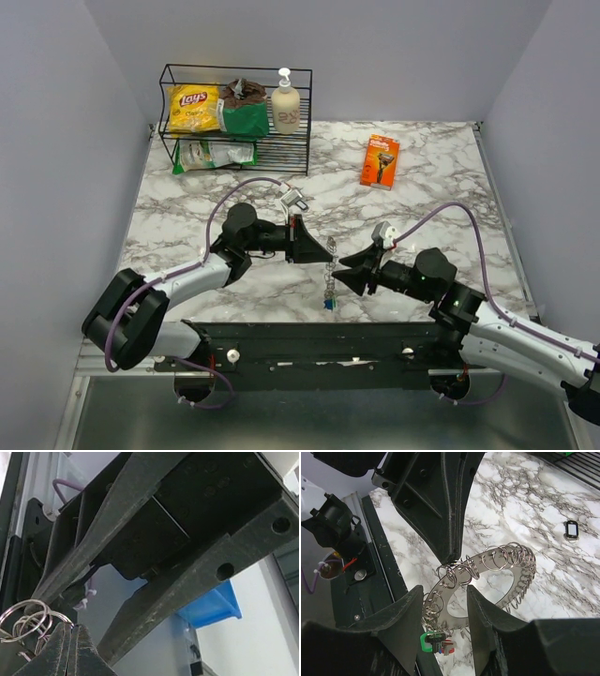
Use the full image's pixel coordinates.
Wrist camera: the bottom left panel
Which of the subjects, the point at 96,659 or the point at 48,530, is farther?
the point at 48,530

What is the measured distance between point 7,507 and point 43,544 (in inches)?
2.86

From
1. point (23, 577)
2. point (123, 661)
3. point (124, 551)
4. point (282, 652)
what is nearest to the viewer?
point (124, 551)

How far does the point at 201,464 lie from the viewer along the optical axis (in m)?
0.185

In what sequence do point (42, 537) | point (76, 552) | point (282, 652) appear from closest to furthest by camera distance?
point (76, 552) < point (42, 537) < point (282, 652)

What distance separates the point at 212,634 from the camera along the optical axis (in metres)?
2.585

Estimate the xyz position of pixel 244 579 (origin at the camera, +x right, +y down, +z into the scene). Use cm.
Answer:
(63.5, 10.8, 269.8)

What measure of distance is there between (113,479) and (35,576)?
1.007 feet

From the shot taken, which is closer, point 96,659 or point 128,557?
point 96,659

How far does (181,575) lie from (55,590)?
0.199 feet

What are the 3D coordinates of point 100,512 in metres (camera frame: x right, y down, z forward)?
(-0.022, -0.023, 0.171)

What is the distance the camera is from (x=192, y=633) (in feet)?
3.095

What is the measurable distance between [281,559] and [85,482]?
7.003ft

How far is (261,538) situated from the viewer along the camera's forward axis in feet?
0.615

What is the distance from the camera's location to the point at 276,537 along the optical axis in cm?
18.7

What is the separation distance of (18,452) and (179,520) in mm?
472

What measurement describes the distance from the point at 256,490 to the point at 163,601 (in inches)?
2.68

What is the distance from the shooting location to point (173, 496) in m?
0.197

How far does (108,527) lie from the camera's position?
6.73 inches

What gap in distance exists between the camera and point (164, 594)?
183 millimetres

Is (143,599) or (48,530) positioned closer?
(143,599)

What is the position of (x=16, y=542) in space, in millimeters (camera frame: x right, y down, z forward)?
(-172, -28, 473)

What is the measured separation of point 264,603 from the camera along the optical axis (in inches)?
101.23
